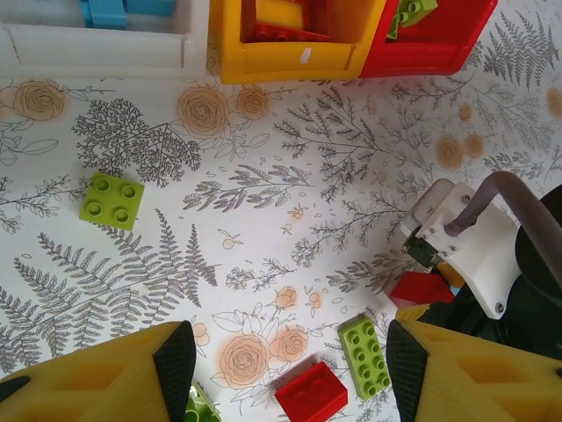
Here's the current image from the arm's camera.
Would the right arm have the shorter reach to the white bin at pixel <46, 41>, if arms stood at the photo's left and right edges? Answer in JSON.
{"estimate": "no"}
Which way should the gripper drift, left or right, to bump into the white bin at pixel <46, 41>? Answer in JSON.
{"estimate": "left"}
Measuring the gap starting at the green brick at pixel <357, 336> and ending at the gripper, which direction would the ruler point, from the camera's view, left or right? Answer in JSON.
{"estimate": "left"}
